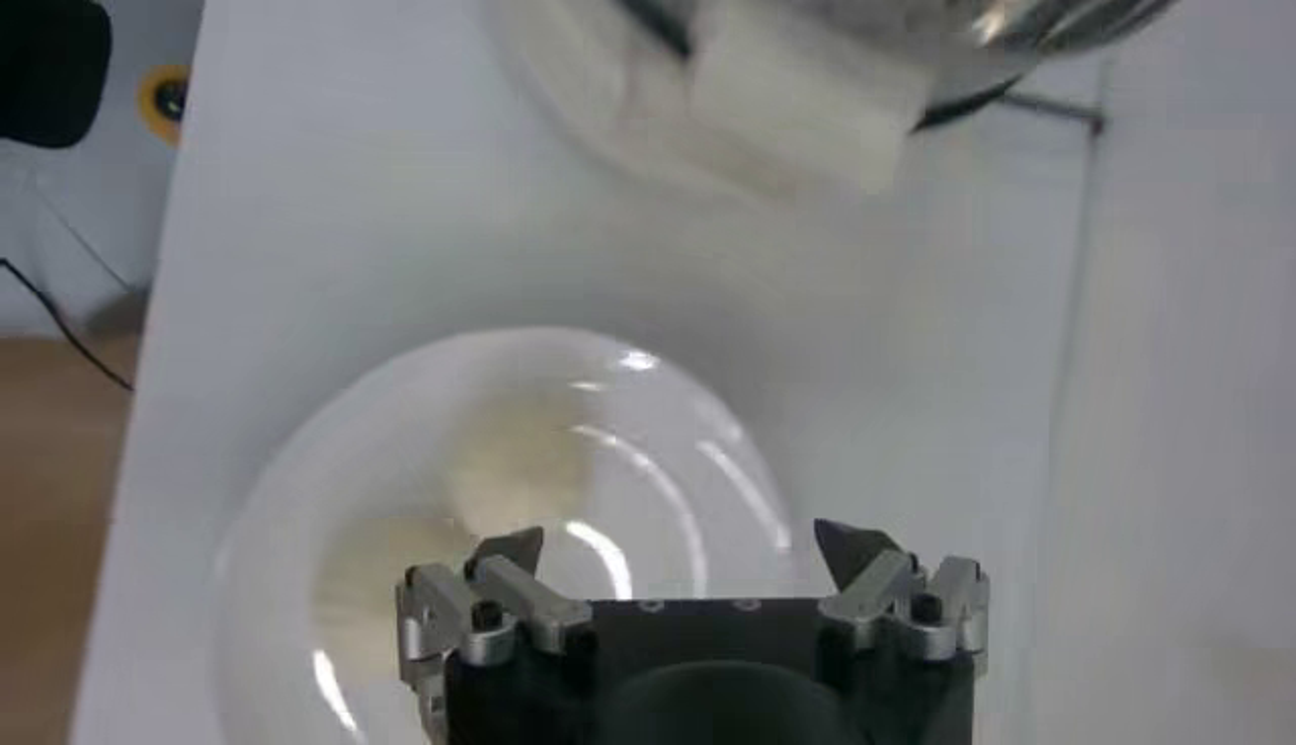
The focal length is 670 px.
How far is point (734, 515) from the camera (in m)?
0.403
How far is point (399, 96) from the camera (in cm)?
35.8
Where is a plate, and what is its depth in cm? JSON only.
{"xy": [519, 428], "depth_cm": 37.1}
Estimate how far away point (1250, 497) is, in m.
0.393
